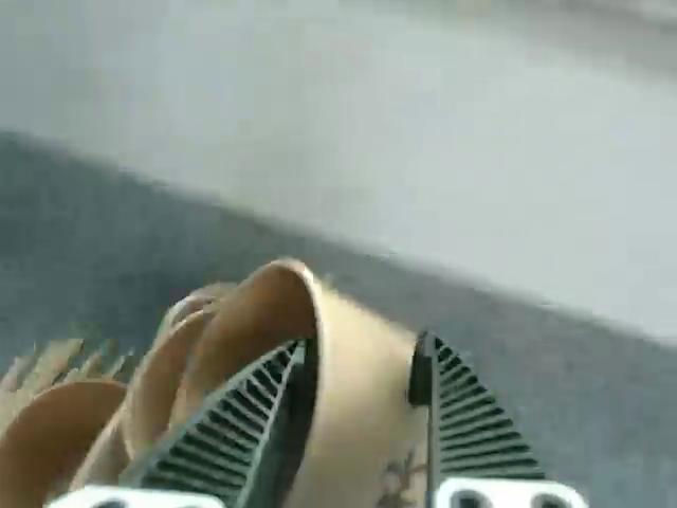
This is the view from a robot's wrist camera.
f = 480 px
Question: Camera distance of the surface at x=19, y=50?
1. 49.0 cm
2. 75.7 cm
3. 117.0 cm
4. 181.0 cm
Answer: 1.

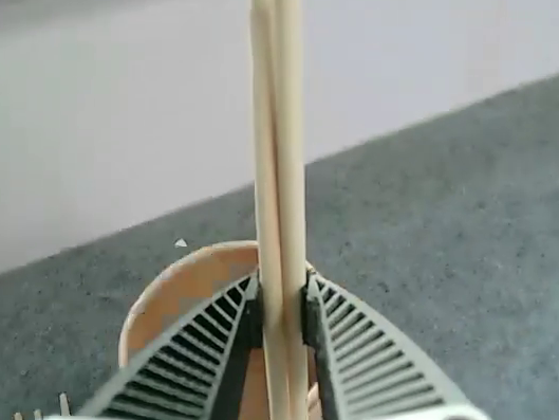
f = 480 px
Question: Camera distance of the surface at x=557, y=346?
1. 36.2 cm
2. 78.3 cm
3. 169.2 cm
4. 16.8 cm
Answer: 1.

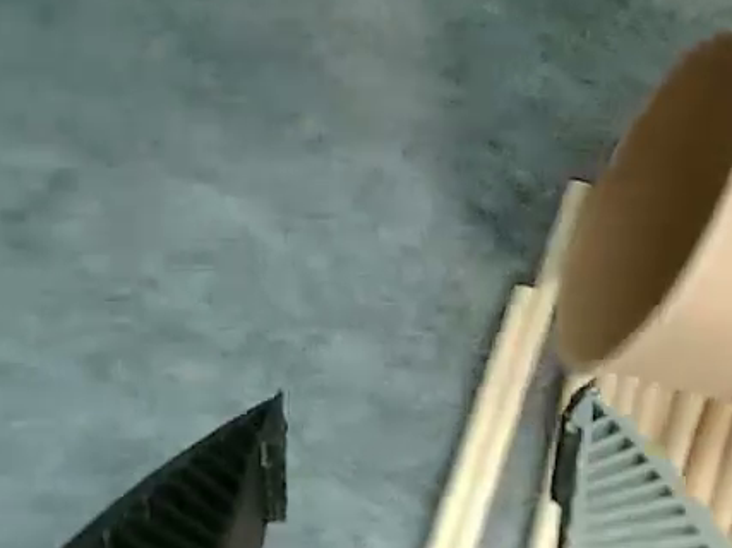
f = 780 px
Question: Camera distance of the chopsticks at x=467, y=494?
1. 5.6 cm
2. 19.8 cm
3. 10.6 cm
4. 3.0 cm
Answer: 2.

